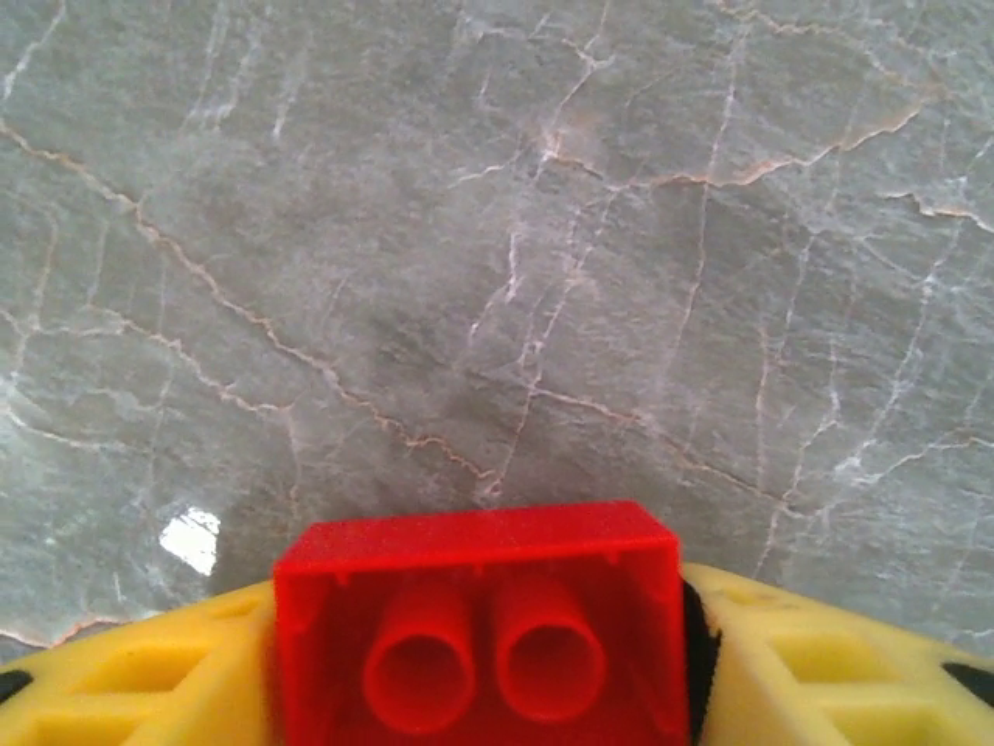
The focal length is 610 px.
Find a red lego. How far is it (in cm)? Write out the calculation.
Location: (488, 628)
Edges: (277, 623), (682, 623)
Size in the image = 682 - 277 = 405 px
Real size ≈ 4.9 cm
Depth = focal length × real size / size in the image = 610 × 4.9 / 405 = 7.4 cm
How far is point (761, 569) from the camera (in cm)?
9.7
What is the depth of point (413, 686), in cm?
7.1
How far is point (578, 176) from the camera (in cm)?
9.4
